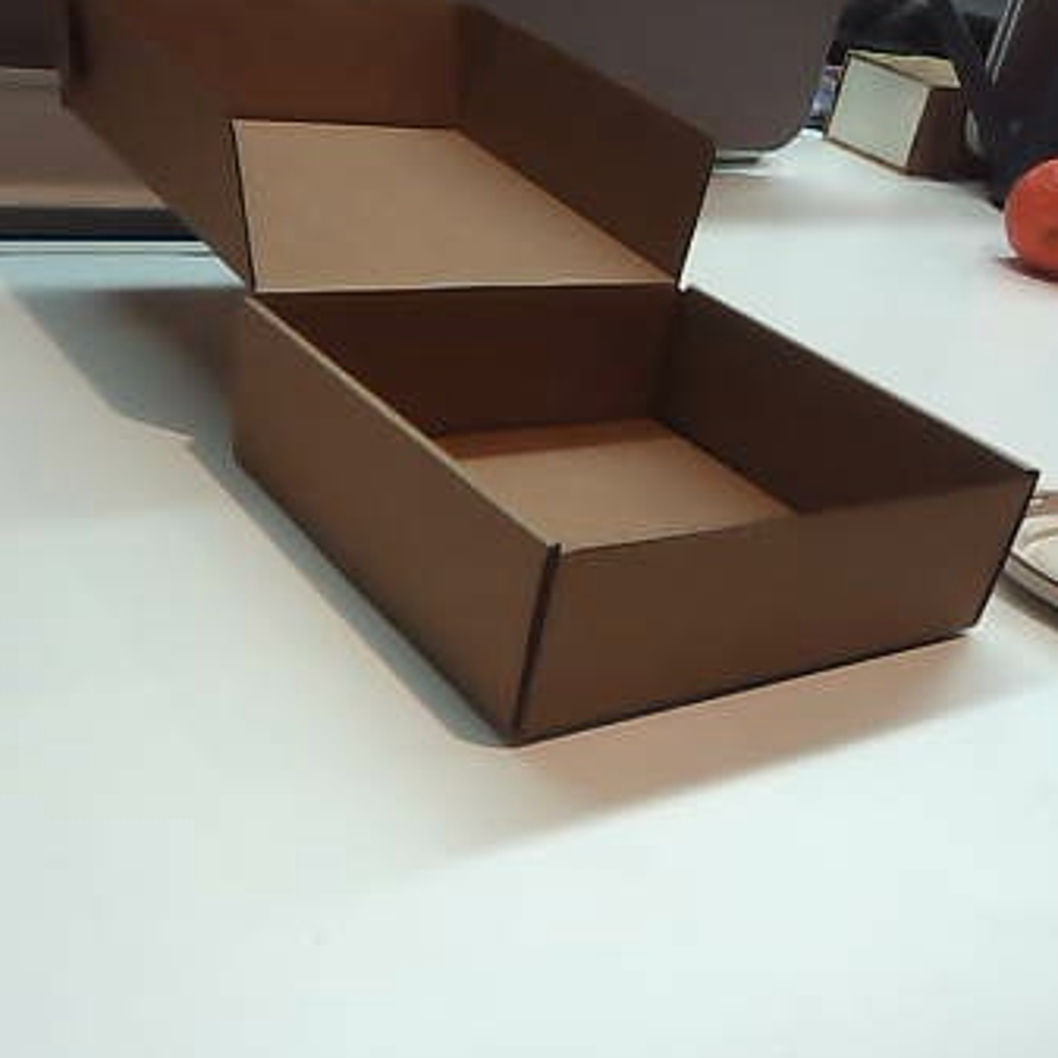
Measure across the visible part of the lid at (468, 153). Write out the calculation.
Actual size ~ 25.5 cm
Opposite edges: (82, 118), (707, 175)
Size in pixels = sqrt((707 - 82)**2 + (175 - 118)**2) = 628 px
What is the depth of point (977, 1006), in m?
0.346
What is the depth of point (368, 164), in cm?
64.1
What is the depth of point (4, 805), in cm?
34.2
